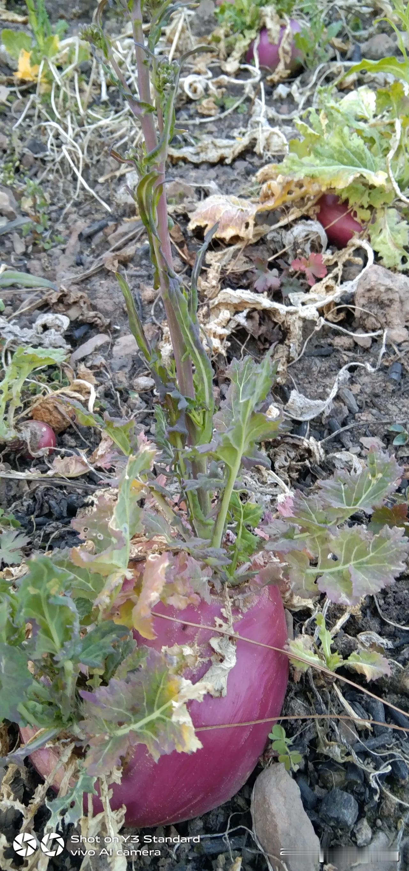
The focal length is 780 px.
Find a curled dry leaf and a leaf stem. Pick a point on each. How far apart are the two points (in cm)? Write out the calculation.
Curled dry leaf: at (228, 146), depth ≈ 73.3 cm
Leaf stem: at (226, 502), depth ≈ 34.0 cm
Difference in the image plane ≈ 30.0 cm
Depth difference = 73.3 - 34.0 = 39.3 cm
Distance = √(difference in the image plane² + depth difference²) = √(30.0² + 39.3²) = 49.4 cm
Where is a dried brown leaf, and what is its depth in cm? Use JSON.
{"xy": [226, 217], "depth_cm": 59.7}
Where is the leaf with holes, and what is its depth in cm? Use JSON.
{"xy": [139, 715], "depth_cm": 30.1}
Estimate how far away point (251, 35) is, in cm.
82.2
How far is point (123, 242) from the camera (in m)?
0.66
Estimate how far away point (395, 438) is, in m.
0.50
